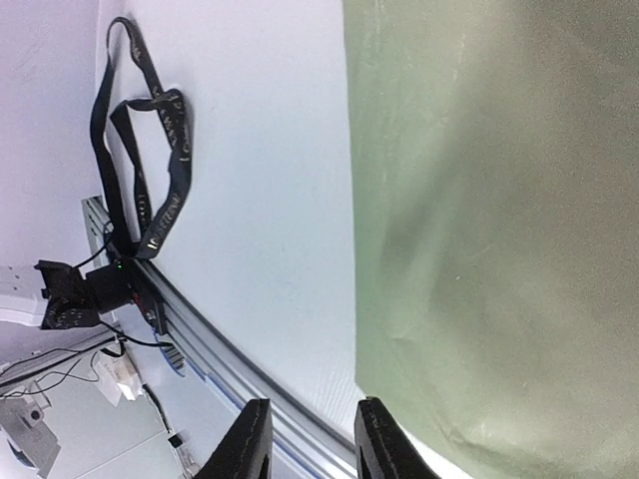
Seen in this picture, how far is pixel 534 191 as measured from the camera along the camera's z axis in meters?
0.112

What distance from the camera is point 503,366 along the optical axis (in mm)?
140

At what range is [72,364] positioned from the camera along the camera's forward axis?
24.17 inches

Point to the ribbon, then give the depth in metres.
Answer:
(149, 190), 0.355 metres

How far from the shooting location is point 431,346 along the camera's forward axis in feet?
0.547

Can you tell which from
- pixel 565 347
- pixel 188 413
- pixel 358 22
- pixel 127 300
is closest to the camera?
pixel 565 347

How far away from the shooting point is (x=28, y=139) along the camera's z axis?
392mm

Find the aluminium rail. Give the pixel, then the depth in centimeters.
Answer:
[236, 365], 31.3 centimeters

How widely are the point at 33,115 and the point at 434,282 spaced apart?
22.64 inches

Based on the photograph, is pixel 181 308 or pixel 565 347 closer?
pixel 565 347

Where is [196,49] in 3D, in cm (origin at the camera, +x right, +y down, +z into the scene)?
(-8.9, -14.6, 22.6)

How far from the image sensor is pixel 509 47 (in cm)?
10.1

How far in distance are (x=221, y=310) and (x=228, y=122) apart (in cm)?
17.6

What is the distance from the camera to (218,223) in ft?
0.883

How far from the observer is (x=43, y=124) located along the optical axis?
15.83 inches

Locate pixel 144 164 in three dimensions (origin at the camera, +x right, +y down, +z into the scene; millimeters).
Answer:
(-187, -84, 346)

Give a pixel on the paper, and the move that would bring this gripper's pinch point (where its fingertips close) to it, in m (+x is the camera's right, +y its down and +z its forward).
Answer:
(499, 250), offset (0.076, -0.047, 0.036)

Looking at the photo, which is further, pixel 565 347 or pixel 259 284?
pixel 259 284

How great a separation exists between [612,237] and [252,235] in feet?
0.702

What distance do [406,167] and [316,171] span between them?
0.055 metres
